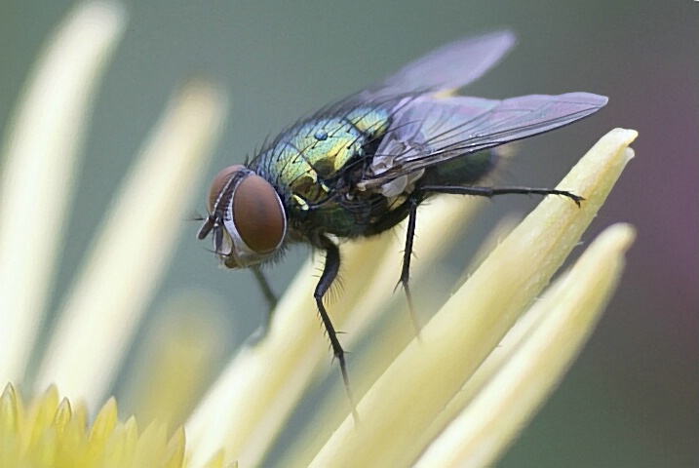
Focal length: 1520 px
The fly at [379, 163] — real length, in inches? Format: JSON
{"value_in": 0.4}
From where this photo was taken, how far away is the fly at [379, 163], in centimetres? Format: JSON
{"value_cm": 3.7}
